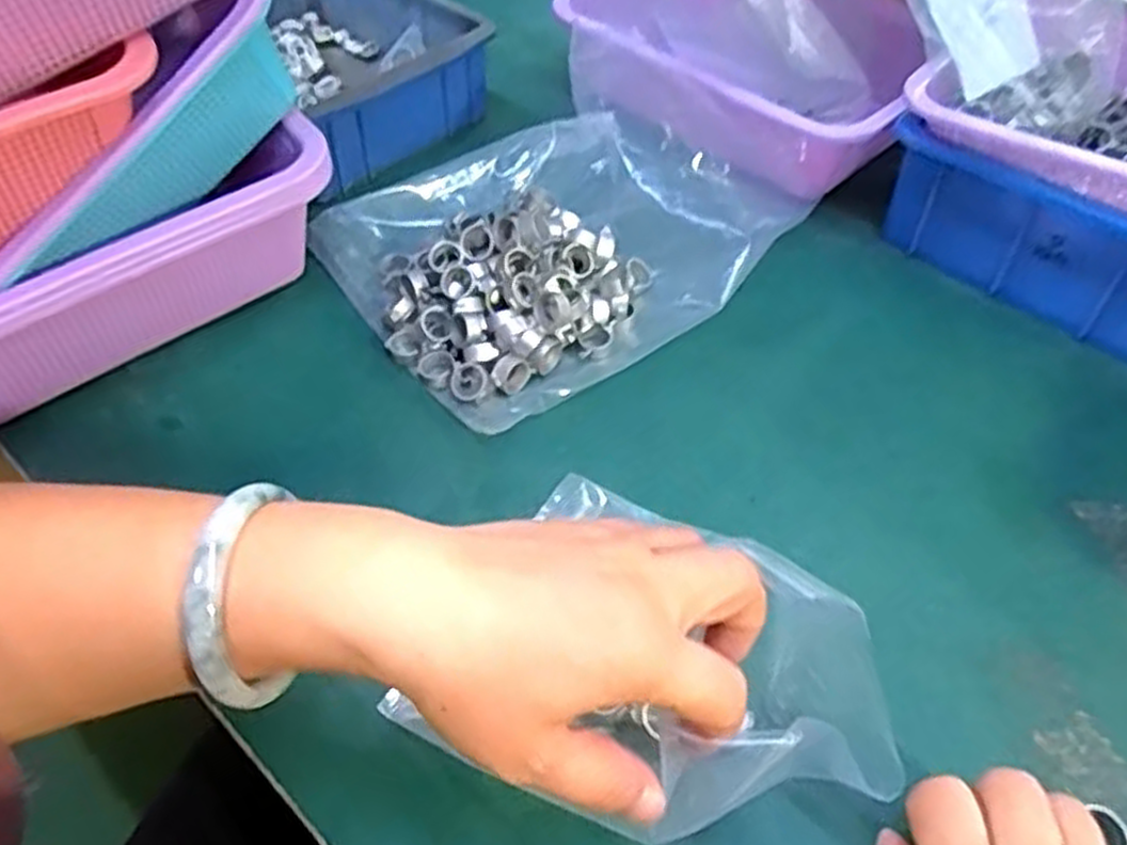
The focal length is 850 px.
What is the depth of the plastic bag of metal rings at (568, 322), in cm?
52.7
